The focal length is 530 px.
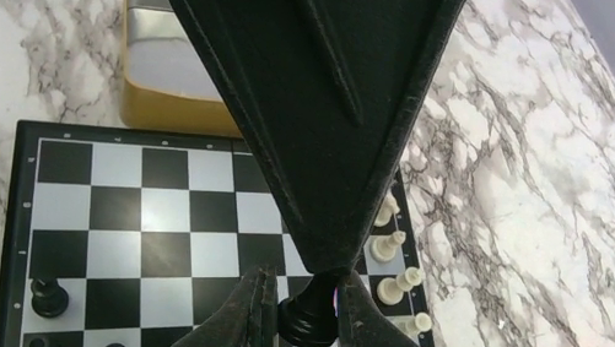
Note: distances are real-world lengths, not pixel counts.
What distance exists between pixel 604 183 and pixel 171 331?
1.538ft

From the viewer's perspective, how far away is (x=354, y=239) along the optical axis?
12.1cm

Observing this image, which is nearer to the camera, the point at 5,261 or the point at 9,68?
the point at 5,261

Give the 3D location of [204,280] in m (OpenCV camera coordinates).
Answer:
(-0.067, 0.070, 0.346)

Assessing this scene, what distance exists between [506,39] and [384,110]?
55.2 cm

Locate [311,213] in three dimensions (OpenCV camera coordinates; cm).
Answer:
(0.1, 0.9, 12.0)

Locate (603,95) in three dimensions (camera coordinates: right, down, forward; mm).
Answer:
(352, -93, 625)

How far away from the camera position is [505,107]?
552mm

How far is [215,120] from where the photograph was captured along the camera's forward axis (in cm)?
38.8

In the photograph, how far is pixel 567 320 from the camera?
17.83 inches

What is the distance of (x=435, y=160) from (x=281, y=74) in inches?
15.38

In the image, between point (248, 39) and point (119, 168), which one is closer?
point (248, 39)

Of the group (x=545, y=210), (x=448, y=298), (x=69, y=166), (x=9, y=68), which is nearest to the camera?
(x=69, y=166)

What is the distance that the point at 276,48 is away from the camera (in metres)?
0.113

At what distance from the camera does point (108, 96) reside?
1.327ft

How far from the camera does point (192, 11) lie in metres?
0.108

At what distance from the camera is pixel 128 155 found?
1.216ft

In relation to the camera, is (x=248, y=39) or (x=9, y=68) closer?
(x=248, y=39)

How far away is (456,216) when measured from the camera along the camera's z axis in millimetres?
463

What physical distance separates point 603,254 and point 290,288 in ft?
1.093

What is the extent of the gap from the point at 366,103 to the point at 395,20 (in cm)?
1.8

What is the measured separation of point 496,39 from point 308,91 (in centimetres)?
54.5

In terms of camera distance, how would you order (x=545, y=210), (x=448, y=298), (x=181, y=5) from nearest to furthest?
(x=181, y=5)
(x=448, y=298)
(x=545, y=210)
